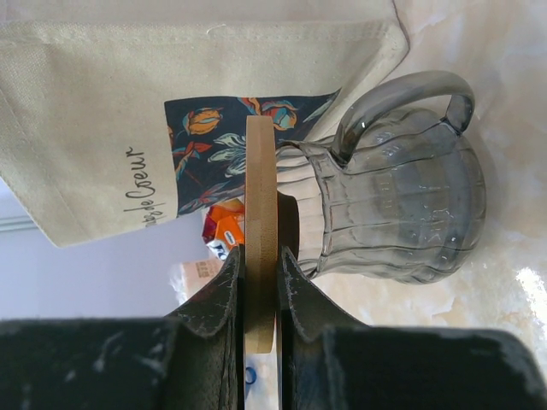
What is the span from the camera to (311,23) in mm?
194

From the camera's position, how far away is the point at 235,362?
7.3cm

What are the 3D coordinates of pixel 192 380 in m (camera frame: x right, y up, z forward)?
(-0.011, -0.025, 0.047)

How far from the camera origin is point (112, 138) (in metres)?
0.214

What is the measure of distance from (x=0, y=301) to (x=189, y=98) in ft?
3.096

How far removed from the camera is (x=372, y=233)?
0.163 metres

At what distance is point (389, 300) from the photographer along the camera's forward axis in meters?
0.261

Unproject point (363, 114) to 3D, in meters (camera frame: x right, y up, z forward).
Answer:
(0.037, 0.039, 0.138)

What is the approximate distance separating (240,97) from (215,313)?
0.605 feet

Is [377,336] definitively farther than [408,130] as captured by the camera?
No

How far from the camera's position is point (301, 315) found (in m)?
0.076

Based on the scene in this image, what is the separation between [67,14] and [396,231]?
18.6 cm

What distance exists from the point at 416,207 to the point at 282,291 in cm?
9.7

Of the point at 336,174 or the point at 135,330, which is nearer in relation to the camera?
the point at 135,330

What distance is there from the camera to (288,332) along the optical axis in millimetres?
73

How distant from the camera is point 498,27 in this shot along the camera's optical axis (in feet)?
0.532

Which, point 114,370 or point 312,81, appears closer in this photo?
point 114,370
